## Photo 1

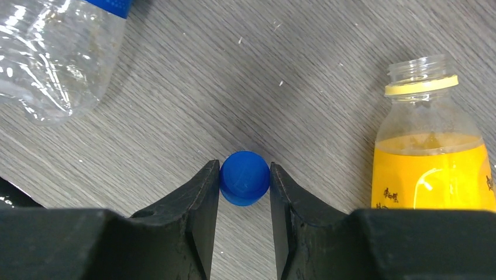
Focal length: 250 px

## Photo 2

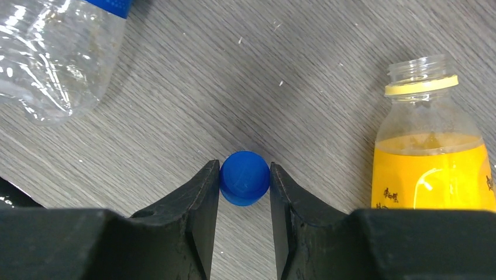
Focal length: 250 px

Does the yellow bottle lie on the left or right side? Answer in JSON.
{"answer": "right"}
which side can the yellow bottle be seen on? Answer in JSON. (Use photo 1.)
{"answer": "right"}
